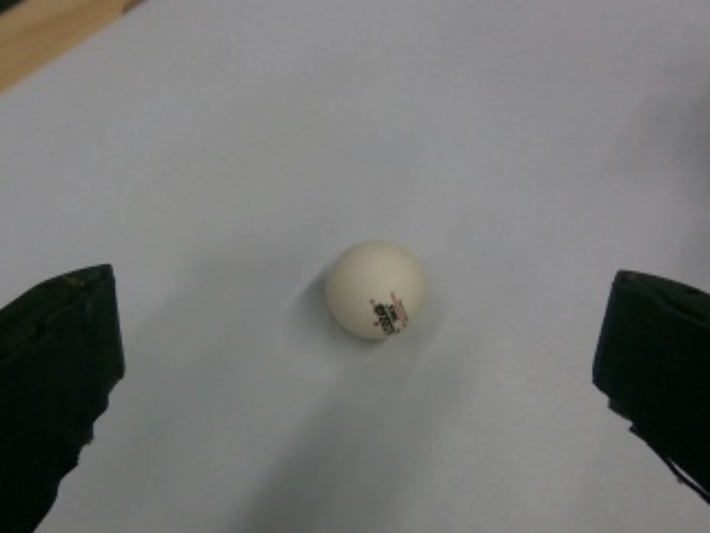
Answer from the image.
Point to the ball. (x=376, y=289)
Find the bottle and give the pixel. No bottle visible
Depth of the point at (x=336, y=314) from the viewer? 193 mm
